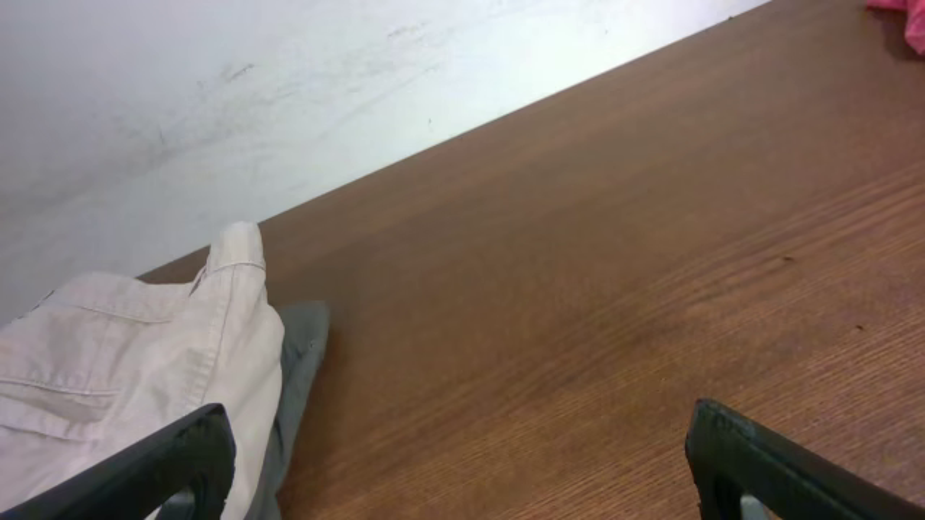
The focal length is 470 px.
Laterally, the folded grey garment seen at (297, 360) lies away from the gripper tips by 12.3 centimeters left.
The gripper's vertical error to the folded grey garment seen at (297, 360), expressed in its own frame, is 14.5 centimeters down.
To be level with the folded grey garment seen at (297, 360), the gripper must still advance 20.5 centimeters.
